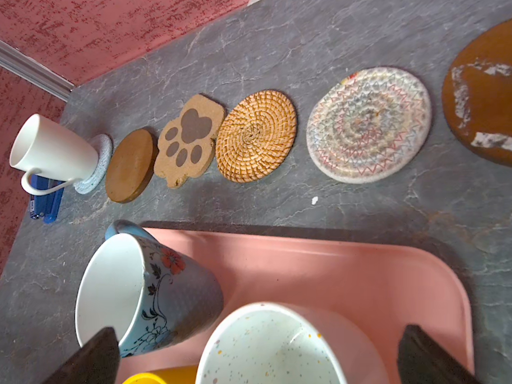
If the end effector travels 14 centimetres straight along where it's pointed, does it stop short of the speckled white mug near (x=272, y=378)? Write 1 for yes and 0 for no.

0

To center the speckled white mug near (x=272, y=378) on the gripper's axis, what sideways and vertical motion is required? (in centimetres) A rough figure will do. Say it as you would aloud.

Right by two centimetres, then down by fourteen centimetres

